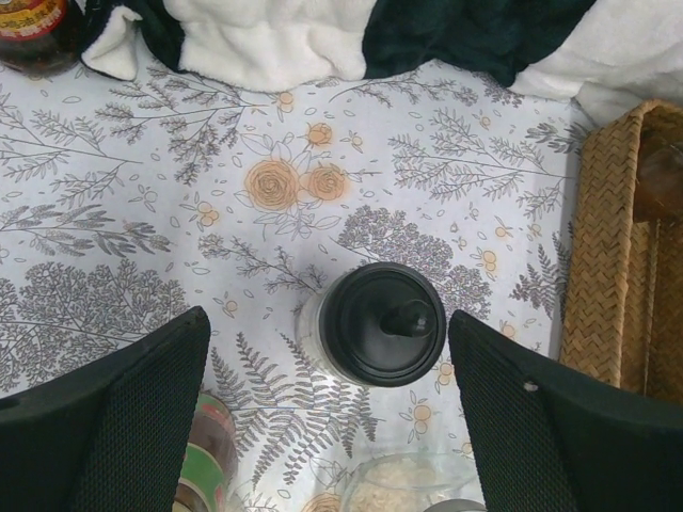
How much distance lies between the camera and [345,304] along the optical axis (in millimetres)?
220

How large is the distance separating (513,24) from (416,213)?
0.480 feet

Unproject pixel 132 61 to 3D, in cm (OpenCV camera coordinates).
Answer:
(-14.7, -13.7, 32.2)

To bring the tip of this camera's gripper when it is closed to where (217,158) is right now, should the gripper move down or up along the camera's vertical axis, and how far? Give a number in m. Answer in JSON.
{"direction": "up", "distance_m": 0.091}

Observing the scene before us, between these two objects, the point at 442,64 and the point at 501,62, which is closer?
the point at 501,62

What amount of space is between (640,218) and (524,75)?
15.6 cm

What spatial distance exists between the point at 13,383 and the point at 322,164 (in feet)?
0.819

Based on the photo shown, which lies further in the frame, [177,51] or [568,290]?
[568,290]

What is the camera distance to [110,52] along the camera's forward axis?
30.2 centimetres

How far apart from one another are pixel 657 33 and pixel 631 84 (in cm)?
7.3

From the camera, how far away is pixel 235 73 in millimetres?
336

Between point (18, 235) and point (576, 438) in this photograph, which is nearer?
point (576, 438)

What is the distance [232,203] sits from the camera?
32.8cm

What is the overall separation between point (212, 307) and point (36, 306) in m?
0.109

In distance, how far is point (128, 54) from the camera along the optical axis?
1.034ft

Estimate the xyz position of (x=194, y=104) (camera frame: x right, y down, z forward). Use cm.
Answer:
(-10.8, -11.2, 33.6)

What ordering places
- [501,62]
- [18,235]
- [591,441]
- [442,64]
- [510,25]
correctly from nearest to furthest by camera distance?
1. [591,441]
2. [18,235]
3. [510,25]
4. [501,62]
5. [442,64]

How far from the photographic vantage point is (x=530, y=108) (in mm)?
404

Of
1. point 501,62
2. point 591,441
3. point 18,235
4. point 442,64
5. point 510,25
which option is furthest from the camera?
point 442,64

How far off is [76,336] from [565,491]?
0.975 ft

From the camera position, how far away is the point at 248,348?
0.311 meters

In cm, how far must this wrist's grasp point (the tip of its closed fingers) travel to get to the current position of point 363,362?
7.5

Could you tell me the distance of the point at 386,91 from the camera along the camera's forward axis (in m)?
0.374

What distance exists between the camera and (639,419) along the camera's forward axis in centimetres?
6.4

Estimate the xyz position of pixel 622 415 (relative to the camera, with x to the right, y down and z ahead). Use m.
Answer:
(0.041, 0.023, 0.067)

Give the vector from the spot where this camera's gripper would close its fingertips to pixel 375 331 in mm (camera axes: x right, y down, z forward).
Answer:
(19, 15, 69)

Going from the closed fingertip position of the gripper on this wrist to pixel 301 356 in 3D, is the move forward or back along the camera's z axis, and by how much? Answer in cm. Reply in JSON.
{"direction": "forward", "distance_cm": 17.0}
